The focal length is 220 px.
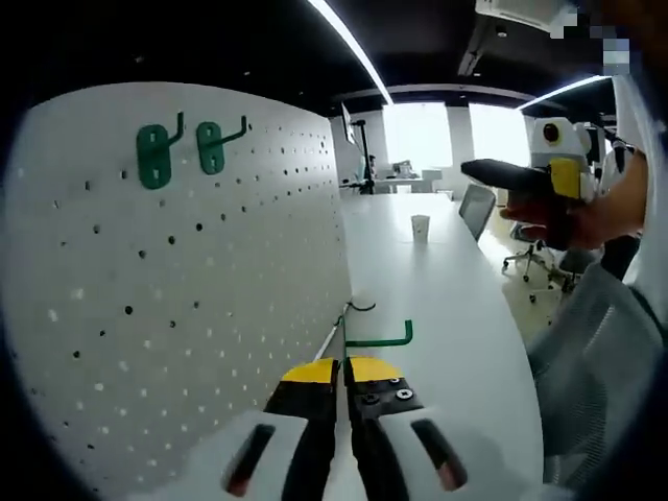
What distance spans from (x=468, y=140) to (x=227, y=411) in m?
5.898

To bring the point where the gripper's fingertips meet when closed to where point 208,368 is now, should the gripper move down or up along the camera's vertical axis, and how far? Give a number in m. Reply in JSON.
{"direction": "down", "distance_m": 0.042}

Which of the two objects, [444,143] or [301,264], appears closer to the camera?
[301,264]

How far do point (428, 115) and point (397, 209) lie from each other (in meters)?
4.573

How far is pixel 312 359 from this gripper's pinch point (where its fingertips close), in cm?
22.6

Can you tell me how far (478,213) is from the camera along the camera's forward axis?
789 mm

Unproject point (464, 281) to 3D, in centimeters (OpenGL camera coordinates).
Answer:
(31.2, -6.3, -47.3)

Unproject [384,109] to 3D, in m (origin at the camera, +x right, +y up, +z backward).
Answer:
(1.142, 3.543, -4.412)

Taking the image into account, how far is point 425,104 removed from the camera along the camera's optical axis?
407.2 centimetres

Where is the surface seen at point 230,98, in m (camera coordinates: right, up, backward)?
(-0.095, 0.139, -0.142)

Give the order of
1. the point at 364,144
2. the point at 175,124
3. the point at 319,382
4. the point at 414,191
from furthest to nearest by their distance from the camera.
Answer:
the point at 414,191 → the point at 364,144 → the point at 175,124 → the point at 319,382

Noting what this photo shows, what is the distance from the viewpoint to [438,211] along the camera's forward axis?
112.6 cm

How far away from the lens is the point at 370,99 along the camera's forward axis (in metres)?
4.308

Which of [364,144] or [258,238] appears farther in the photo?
[364,144]

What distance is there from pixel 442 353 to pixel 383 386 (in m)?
0.294

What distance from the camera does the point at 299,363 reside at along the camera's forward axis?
0.277m

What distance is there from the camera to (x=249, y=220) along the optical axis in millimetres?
191

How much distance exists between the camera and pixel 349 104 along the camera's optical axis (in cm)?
448.1

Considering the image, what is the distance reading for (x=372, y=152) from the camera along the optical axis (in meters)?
4.888

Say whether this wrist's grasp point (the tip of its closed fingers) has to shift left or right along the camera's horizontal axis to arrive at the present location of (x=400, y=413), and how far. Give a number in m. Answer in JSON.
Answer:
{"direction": "right", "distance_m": 0.022}

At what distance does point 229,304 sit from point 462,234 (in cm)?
84.0

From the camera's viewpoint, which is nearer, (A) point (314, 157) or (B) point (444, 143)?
(A) point (314, 157)

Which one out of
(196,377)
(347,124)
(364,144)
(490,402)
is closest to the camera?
(196,377)

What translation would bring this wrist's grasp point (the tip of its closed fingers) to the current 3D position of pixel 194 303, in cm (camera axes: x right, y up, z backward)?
(-10.2, 1.5, -1.1)

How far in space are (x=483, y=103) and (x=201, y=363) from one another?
20.673 feet

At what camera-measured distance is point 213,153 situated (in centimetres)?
14.1

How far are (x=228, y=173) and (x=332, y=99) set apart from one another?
5.310m
